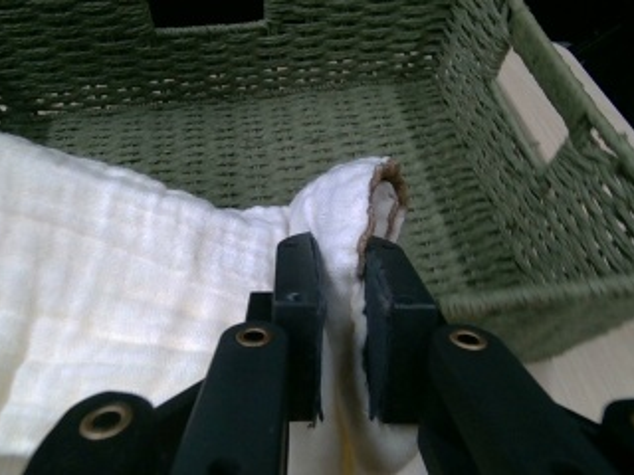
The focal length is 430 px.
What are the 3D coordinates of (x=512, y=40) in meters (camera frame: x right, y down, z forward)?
(0.117, -0.119, 0.265)

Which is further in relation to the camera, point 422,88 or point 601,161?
point 422,88

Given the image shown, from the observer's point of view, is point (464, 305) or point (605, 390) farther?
point (605, 390)

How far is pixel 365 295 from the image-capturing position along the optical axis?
8.8cm

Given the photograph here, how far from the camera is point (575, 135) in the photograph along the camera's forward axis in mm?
224

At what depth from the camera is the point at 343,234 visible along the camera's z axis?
9.2 centimetres

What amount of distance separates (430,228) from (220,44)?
20.9 cm

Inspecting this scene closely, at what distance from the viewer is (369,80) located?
0.380 m

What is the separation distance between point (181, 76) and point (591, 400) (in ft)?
1.175

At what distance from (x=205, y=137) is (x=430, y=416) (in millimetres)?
314

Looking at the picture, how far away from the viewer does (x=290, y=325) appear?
7.3 cm

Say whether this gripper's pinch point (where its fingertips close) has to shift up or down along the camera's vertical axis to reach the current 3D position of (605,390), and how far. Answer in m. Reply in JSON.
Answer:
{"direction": "down", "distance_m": 0.080}

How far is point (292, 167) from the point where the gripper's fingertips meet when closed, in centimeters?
22.9

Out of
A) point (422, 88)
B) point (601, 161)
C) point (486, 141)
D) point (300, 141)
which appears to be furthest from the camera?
point (422, 88)

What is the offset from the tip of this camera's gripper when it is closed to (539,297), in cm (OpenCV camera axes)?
(7.6, 1.3, 4.2)

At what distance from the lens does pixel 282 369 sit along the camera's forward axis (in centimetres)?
6.2

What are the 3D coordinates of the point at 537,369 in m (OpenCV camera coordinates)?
(0.130, 0.078, 0.260)

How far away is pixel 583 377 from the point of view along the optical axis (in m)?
0.259

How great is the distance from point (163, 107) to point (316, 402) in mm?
341

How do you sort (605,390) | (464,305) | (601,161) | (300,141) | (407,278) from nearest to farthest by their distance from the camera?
(407,278), (464,305), (601,161), (605,390), (300,141)

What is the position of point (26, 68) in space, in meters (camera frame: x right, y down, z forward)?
(-0.220, -0.129, 0.311)

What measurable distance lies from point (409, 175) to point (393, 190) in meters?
0.238

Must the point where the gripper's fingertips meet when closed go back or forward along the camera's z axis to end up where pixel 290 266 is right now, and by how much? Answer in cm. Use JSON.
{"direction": "back", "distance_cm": 2.7}

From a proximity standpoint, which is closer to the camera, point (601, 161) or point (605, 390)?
point (601, 161)

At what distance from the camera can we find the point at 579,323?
197mm

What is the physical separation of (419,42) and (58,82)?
0.954 ft

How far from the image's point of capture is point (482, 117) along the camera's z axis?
31.1 centimetres
